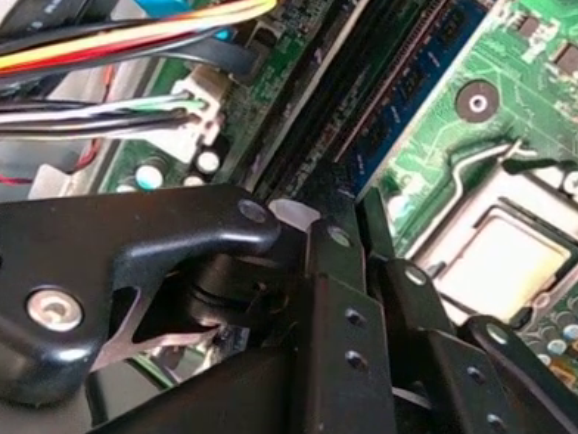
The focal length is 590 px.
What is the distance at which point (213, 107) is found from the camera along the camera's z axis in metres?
0.147

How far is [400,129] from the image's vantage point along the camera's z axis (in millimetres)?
153

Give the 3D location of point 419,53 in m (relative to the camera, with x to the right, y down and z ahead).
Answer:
(0.034, -0.042, 0.152)

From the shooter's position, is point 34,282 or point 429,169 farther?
point 429,169

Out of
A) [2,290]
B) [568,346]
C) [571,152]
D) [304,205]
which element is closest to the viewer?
[2,290]

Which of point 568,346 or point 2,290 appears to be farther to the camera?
point 568,346

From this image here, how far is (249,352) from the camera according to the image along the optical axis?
3.50 inches

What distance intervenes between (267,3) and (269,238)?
2.01 inches

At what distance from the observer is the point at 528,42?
156mm

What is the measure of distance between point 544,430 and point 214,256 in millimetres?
68

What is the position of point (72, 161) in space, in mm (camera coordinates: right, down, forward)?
(-70, -18, 191)

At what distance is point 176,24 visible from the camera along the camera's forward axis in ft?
0.382

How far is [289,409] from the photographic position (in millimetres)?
80

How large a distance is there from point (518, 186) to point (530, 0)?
0.051 meters

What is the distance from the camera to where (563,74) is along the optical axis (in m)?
0.159

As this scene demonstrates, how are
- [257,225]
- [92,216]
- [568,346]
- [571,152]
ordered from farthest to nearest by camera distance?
1. [568,346]
2. [571,152]
3. [257,225]
4. [92,216]

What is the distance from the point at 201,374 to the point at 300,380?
14 mm

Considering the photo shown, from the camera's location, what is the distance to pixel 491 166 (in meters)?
0.171

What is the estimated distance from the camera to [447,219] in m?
0.177

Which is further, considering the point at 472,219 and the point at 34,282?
the point at 472,219

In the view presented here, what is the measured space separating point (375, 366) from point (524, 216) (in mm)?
108

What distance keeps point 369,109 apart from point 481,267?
0.063 m

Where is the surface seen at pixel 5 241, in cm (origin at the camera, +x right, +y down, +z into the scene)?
(-3.9, 0.3, 8.0)
